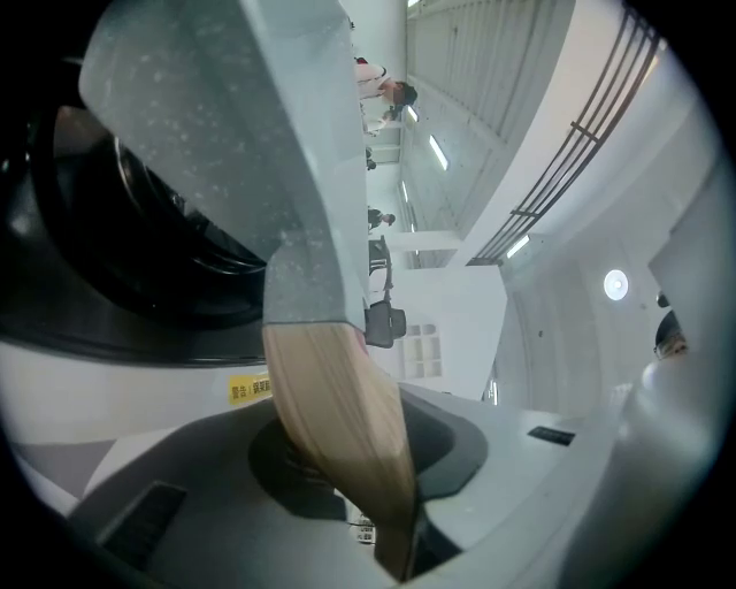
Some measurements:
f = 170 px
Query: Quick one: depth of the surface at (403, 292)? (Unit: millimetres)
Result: Around 3315mm.
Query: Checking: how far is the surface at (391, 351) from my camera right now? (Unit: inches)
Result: Around 115.6in.
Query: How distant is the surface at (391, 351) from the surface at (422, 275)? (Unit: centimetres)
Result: Around 163.8cm.
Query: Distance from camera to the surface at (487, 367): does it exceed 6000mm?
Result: No.
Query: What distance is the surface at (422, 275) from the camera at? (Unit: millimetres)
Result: Around 3442mm.
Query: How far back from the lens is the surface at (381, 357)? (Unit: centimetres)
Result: Around 290.6cm.
